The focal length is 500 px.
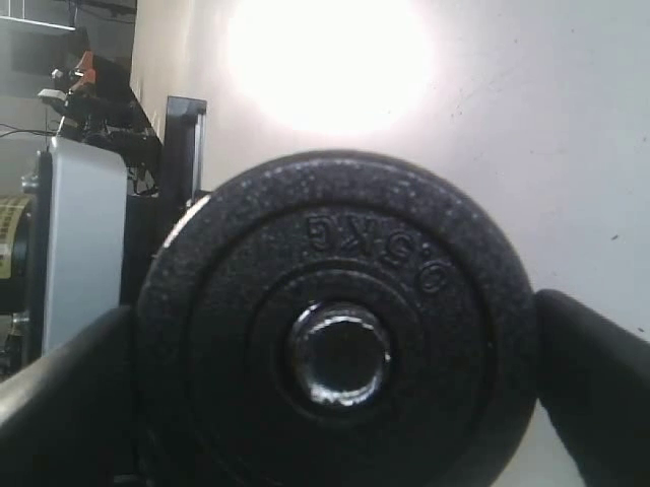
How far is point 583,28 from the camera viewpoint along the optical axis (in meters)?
0.199

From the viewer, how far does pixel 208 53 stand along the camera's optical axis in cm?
79.9

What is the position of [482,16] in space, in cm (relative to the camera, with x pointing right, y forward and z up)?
(7.9, 25.1, 10.0)

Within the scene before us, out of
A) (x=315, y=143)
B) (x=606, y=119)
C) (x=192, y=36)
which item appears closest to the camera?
(x=606, y=119)

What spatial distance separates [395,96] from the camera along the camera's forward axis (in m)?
0.313

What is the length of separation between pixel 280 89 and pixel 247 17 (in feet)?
0.615

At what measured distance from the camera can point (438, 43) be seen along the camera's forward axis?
0.918 ft

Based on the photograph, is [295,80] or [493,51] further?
[295,80]

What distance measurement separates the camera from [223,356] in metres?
0.092

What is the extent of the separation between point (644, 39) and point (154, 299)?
0.602 ft

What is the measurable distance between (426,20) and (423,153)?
0.079 meters

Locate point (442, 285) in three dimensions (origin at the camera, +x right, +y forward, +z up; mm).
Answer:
(22, 94, -13)

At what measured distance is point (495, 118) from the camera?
236 millimetres

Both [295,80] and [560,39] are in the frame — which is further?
[295,80]

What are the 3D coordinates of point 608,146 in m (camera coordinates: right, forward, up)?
(0.104, 0.184, 0.026)

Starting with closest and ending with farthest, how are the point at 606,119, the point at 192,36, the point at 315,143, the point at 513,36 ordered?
1. the point at 606,119
2. the point at 513,36
3. the point at 315,143
4. the point at 192,36

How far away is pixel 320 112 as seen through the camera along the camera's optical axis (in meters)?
0.408

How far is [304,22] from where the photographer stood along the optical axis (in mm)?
458

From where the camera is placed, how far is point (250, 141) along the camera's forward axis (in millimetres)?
568

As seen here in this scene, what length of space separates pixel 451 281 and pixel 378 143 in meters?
0.238

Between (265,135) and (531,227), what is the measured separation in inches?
13.99

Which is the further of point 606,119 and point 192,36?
point 192,36

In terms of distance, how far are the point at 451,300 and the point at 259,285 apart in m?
0.036
